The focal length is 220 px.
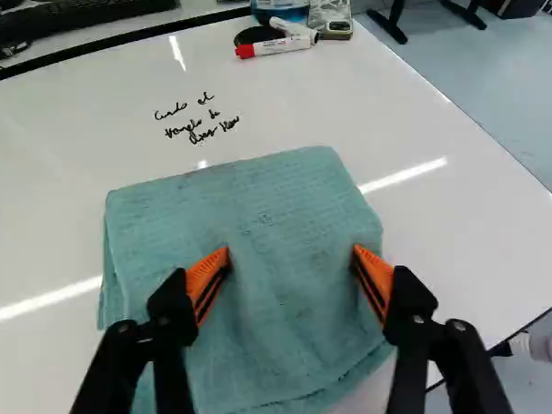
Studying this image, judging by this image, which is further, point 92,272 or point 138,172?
point 138,172

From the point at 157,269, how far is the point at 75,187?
0.157 m

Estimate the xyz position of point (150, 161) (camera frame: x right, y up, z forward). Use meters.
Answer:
(-0.146, 0.053, 0.262)

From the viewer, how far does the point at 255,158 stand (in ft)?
0.807

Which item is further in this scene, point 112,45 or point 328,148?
point 112,45

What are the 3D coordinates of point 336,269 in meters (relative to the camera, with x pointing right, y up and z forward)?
(0.051, -0.052, 0.177)

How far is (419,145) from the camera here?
25.2cm

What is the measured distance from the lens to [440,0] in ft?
6.900

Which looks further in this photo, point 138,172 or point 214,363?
point 138,172

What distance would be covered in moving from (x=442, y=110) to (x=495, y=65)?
7.349 ft

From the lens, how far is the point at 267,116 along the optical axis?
11.36 inches

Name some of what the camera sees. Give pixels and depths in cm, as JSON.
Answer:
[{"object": "folded towel", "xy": [263, 215], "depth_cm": 21.0}]

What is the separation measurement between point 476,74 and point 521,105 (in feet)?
1.278

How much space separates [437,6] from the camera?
2.072 m

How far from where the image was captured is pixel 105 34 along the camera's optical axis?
1.364 ft

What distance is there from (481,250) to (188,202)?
0.930 feet

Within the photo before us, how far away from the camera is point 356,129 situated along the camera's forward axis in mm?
270

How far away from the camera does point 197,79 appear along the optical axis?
13.25 inches
